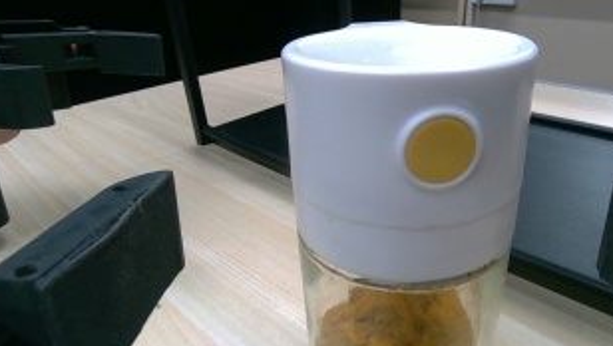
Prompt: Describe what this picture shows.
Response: A clear container of orange-brown powder with a white top stands on a light wood-grain table, with black gripper parts at the left and dark frames behind it.

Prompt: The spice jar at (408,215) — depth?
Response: About 3.7 in from the camera.

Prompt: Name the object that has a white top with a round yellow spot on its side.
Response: It is a clear jar of orange-brown powder with a white lid.

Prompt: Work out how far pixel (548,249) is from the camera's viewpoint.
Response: The depth is 9.2 in.

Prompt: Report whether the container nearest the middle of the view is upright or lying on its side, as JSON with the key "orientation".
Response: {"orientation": "upright"}

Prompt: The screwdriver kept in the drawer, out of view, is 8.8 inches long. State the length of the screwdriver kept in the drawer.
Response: The screwdriver is 8.8 inches long.

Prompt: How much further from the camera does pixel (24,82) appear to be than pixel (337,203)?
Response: Around 3.1 in, I think.

